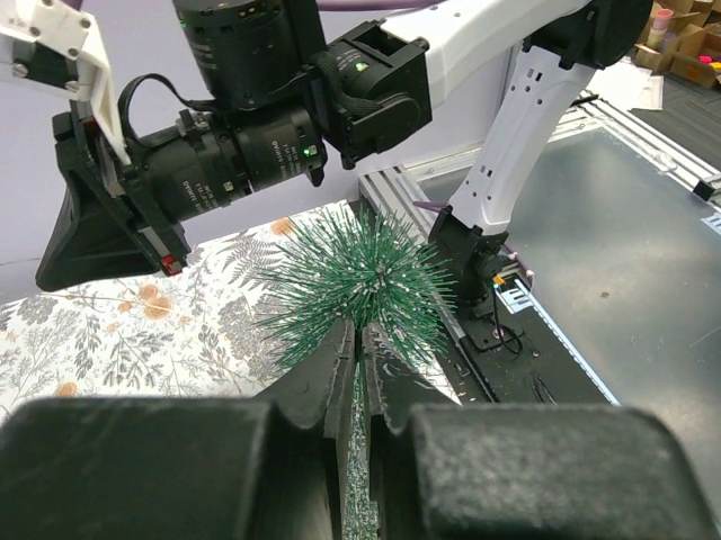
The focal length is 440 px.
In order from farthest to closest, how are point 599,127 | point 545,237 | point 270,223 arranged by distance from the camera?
point 599,127
point 270,223
point 545,237

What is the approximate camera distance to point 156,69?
1.897ft

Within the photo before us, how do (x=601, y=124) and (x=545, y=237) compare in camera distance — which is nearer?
(x=545, y=237)

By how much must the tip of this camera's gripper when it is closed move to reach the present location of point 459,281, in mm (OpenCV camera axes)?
(130, -9, 431)

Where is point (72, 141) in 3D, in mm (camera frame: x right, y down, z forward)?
(-153, -70, 230)

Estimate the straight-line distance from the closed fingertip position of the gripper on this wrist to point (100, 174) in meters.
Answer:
0.177

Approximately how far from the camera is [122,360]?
610 mm

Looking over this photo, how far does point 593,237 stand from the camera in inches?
27.46

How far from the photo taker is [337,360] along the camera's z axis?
108mm

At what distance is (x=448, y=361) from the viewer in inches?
23.01

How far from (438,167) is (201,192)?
2.113ft

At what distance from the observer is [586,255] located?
67.6 centimetres

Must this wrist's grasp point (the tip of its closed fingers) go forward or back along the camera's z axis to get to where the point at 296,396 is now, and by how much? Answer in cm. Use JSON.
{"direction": "back", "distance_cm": 6.6}

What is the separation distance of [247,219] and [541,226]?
0.500 metres

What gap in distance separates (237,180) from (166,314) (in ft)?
1.492

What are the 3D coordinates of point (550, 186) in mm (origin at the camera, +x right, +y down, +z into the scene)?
(337, -158, 782)

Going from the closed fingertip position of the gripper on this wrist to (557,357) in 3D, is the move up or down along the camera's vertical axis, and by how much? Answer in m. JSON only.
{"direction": "down", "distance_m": 0.089}

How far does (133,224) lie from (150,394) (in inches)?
15.45

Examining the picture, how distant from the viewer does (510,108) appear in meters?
0.450

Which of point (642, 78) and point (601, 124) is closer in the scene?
point (601, 124)

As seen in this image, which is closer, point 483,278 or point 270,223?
point 483,278

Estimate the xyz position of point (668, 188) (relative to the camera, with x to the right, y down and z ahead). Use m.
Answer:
(0.538, -0.151, 0.762)

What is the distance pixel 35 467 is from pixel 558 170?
0.892 m

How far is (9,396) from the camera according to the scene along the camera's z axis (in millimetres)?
586

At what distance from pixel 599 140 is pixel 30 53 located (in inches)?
36.51

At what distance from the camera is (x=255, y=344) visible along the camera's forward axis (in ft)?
2.010

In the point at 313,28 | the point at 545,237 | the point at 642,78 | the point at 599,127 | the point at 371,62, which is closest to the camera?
the point at 313,28
